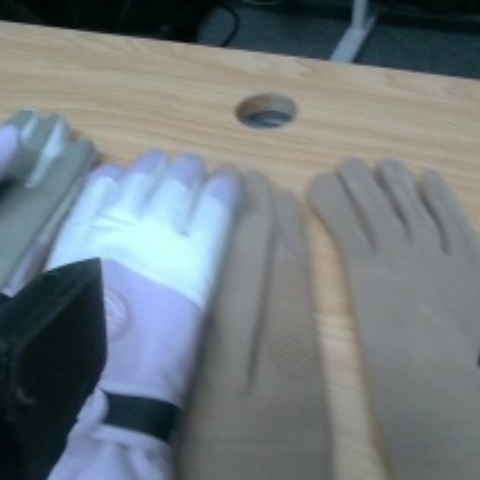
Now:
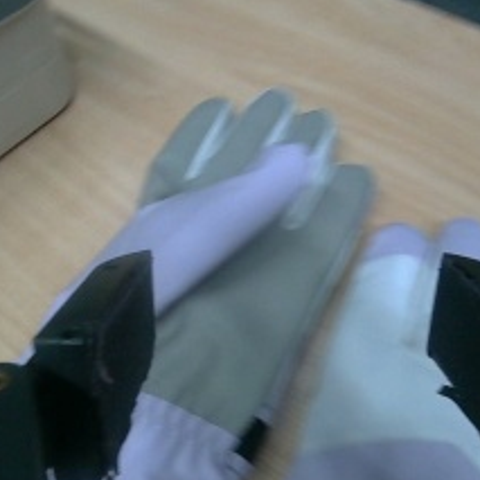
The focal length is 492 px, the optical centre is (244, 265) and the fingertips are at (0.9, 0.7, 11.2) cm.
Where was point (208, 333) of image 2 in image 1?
out of view
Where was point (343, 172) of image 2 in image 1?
[71, 146]
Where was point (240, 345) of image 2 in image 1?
out of view
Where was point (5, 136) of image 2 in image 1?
out of view
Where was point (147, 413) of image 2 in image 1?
out of view
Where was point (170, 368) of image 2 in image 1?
out of view
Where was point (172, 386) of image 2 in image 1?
out of view
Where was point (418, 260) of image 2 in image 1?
[109, 181]
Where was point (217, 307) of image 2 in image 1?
out of view
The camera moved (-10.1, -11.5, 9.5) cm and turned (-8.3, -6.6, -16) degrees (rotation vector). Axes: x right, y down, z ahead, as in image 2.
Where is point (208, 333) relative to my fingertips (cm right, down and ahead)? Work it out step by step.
Same point in image 1: out of view, so can't triangulate
Depth by eye: about 19.9 cm
Right of the camera = (x - centre x) * depth / focal length = (208 - 244) * 19.9 / 492 = -1.5 cm
Down from the camera = (y - centre y) * depth / focal length = (333 - 265) * 19.9 / 492 = 2.8 cm
Offset = (right, down, depth) - fingertips = (-1.5, 2.8, 19.9) - (0.9, 0.7, 11.2) = (-2.4, 2.1, 8.7) cm
Is that point where the fingertips would close? no
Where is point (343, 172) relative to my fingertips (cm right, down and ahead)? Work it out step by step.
Same point in image 1: (71, 146)
Lens distortion: small
Without the rotation = (71, 146) rotated by (8.3, 6.6, 16) degrees = (174, 36)
Parallax in x = 174 - 343 = -169 px
Pixels from centre = 174 - 244 = -70 px
Depth = (focal length * move right - pixels from centre * move ahead) / parallax = (492 * (-10.1) - (-70) * 9.5) / (-169) = (-4969.2 - (-665)) / (-169) = -4304.2 / (-169) = 25.5 cm
Right of the camera = (x - centre x) * depth / focal length = (343 - 244) * 25.5 / 492 = 5.1 cm
Down from the camera = (y - centre y) * depth / focal length = (172 - 265) * 25.5 / 492 = -4.8 cm
Offset = (right, down, depth) - fingertips = (5.1, -4.8, 25.5) - (0.9, 0.7, 11.2) = (4.2, -5.5, 14.3) cm
Is that point where the fingertips would close? no
